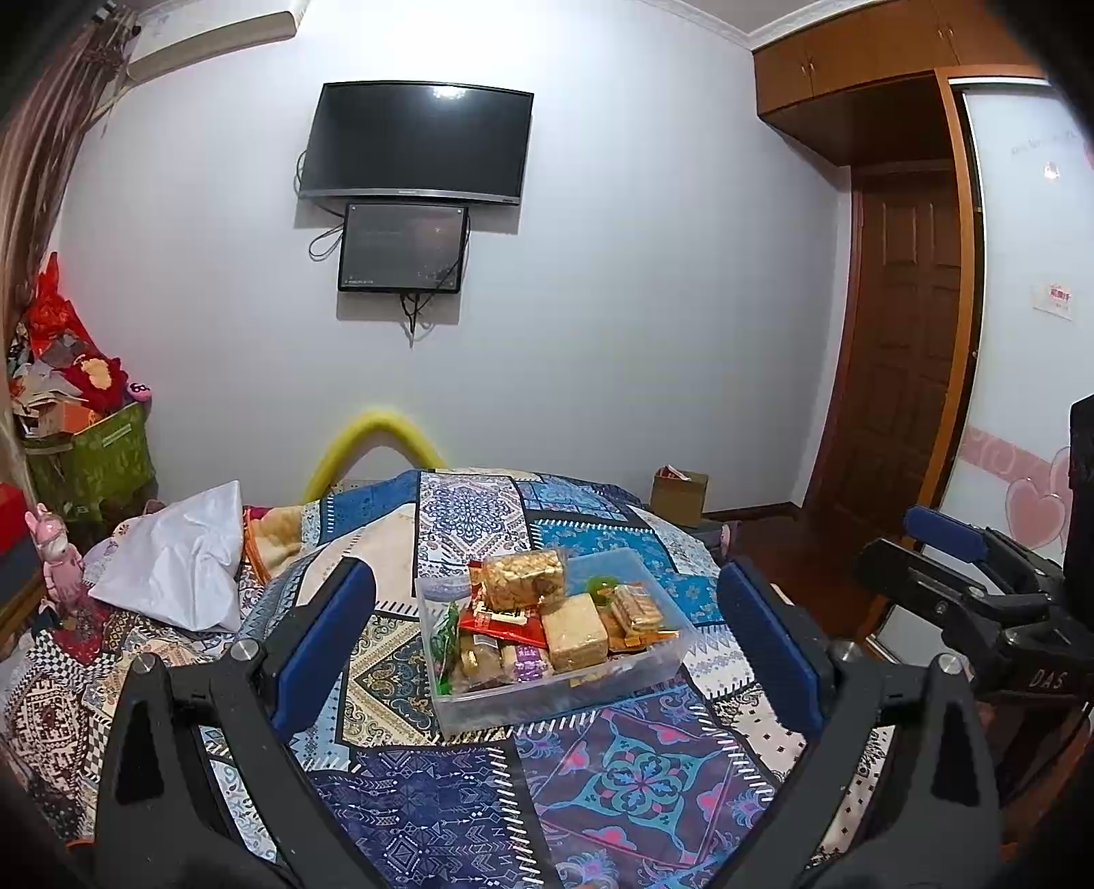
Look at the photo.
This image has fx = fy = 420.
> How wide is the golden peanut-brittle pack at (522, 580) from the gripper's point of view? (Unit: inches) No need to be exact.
3 inches or so.
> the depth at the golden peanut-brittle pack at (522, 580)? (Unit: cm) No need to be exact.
I'd estimate 37 centimetres.
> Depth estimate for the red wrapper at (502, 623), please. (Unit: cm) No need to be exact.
About 37 centimetres from the camera.
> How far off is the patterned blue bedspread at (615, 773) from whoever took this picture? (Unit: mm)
276 millimetres from the camera.
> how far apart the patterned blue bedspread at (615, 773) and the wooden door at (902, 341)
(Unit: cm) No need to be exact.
205 centimetres or so.
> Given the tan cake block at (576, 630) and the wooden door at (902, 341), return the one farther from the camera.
The wooden door is further away.
